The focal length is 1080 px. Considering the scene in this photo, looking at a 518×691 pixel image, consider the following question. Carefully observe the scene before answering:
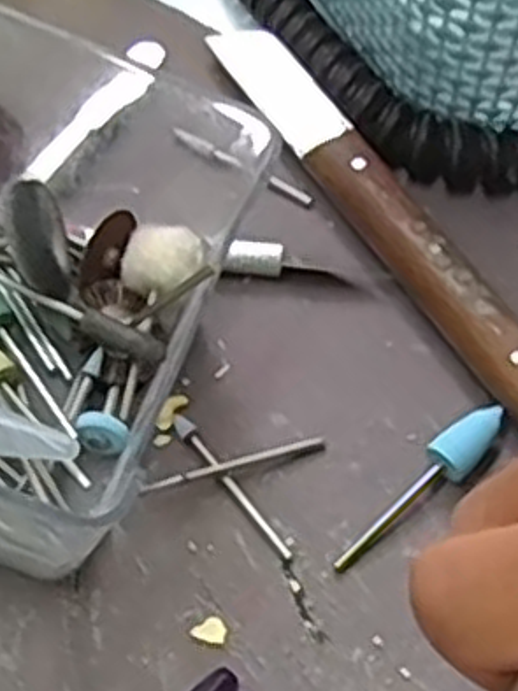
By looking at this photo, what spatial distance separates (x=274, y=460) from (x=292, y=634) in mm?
40

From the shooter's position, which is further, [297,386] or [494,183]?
[494,183]

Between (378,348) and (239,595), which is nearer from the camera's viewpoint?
(239,595)

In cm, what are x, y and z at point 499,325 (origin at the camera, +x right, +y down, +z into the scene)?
(5.3, -0.4, 24.8)

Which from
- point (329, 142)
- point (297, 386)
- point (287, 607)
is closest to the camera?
point (287, 607)

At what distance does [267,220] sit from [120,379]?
0.219 ft

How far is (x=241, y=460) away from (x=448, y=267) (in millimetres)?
67

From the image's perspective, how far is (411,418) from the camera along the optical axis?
252 millimetres

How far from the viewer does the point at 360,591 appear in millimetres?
228

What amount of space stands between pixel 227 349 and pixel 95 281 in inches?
1.44

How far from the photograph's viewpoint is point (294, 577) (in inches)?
9.04

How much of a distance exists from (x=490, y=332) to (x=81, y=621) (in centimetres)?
11.1

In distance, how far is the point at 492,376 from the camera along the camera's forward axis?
24.6 centimetres

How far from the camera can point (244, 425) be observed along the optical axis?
25.0cm

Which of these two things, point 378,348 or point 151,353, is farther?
point 378,348

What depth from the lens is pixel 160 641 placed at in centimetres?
22.2

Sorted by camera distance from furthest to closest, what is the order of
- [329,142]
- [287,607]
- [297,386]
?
[329,142], [297,386], [287,607]

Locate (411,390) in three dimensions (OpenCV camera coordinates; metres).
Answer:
(0.035, 0.011, 0.256)

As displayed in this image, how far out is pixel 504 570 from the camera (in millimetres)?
158

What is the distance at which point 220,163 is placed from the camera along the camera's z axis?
296 mm

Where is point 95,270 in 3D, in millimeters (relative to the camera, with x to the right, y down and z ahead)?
(-37, -17, 246)

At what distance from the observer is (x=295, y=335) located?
263 mm

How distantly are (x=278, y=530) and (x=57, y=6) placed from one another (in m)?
0.18
